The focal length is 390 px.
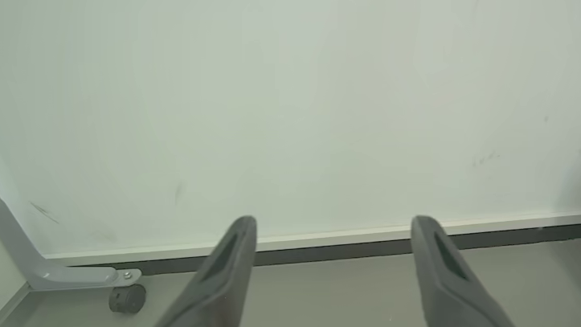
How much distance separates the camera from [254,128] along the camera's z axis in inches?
26.34

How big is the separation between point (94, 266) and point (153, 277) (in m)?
0.112

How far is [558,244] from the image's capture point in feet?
2.408

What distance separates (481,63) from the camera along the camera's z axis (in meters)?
0.609

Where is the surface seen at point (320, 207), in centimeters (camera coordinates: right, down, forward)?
(5.7, 8.3, 72.9)

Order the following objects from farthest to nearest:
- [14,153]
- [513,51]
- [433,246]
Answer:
[14,153] → [513,51] → [433,246]

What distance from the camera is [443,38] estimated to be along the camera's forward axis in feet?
1.960

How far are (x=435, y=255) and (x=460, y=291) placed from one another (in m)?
0.013

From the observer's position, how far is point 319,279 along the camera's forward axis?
29.11 inches

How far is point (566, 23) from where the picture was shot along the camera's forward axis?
0.577 metres

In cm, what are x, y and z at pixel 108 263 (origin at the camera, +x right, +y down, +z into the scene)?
(-35.6, 19.5, 77.6)

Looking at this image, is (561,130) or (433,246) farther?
(561,130)

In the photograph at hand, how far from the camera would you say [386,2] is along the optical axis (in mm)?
582

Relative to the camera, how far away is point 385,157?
682 millimetres

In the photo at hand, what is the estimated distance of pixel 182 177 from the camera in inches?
27.96

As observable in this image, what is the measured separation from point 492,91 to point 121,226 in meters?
0.705

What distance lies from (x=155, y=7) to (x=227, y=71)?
0.418ft

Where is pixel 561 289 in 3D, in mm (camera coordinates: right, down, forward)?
(497, 228, 637)

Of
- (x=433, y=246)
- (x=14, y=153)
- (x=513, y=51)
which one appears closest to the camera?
(x=433, y=246)

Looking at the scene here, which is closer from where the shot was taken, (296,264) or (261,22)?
(261,22)

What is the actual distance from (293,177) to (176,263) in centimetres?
29.9

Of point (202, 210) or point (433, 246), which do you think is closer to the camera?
point (433, 246)

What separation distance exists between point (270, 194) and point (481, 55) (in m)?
0.422
